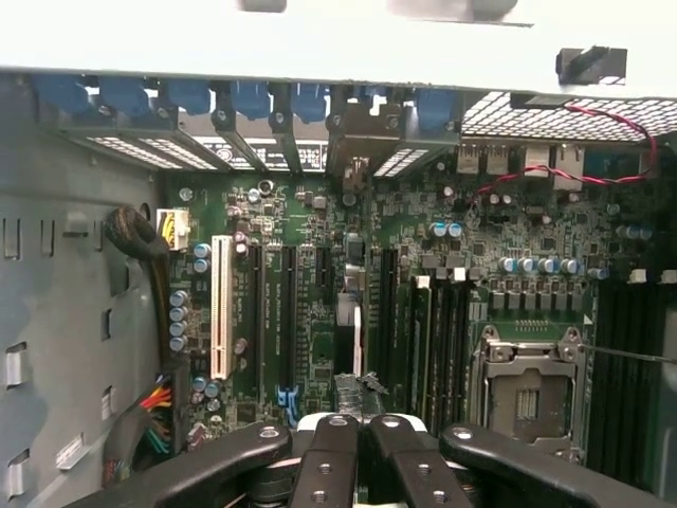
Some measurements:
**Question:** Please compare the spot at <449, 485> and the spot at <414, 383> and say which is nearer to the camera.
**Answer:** From the camera's viewpoint, the closer of the spot at <449, 485> and the spot at <414, 383> is the spot at <449, 485>.

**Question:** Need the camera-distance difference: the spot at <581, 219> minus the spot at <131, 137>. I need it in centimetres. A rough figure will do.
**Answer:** The difference in camera distance, the spot at <581, 219> minus the spot at <131, 137>, is 11 centimeters.

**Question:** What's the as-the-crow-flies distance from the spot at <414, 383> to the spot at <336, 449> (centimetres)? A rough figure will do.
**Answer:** The spot at <336, 449> lies at a distance from the spot at <414, 383> of about 18 centimeters.

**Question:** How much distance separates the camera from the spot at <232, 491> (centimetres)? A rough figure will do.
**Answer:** The scene depth at the spot at <232, 491> is 9 centimeters.

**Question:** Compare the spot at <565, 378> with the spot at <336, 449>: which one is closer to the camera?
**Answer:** Of the spot at <565, 378> and the spot at <336, 449>, nearest the camera position is the spot at <336, 449>.

